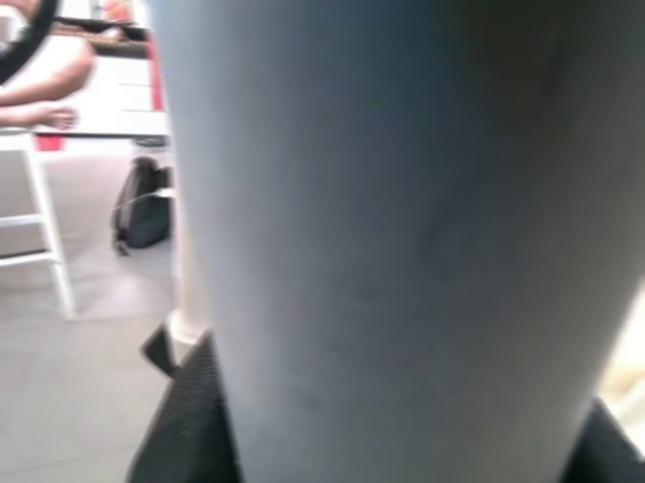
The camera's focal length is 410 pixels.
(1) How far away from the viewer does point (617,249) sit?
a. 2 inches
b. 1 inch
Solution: a. 2 inches
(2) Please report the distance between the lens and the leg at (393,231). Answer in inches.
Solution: 2 inches
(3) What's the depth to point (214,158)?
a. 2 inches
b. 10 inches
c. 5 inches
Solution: a. 2 inches
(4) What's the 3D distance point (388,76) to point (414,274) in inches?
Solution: 1 inch
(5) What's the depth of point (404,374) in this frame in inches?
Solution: 2 inches
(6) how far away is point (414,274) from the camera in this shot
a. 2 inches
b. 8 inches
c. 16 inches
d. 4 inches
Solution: a. 2 inches
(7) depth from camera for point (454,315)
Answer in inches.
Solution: 2 inches
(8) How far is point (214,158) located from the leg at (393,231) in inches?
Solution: 1 inch
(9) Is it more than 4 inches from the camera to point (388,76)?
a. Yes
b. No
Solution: b. No
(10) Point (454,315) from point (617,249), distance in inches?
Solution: 1 inch
